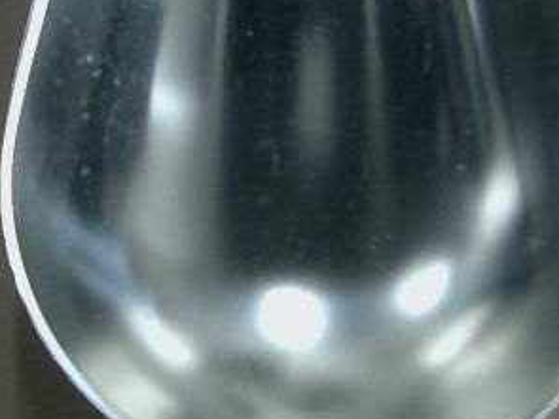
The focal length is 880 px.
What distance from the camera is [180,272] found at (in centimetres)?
16.5

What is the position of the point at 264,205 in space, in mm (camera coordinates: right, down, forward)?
(-3, -1, 170)

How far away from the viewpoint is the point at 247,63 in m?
0.172

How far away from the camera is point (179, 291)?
0.164m

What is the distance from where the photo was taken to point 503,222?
17.1cm

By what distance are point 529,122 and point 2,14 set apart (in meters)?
0.107

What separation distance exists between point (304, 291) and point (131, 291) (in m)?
0.033

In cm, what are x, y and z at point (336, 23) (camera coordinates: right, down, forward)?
(1.1, -3.7, 17.4)

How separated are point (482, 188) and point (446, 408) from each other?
44 millimetres

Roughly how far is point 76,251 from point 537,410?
8.2cm

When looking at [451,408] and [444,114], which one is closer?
[451,408]

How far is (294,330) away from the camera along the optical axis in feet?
0.541

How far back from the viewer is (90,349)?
0.150 m

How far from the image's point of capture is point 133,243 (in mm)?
163

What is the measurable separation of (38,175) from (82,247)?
1.5 centimetres

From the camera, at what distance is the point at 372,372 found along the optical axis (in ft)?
0.527

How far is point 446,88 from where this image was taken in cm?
17.4

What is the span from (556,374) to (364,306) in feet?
0.115

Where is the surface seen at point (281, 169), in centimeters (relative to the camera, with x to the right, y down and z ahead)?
(0.0, -0.8, 17.1)

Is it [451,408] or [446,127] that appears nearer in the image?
[451,408]
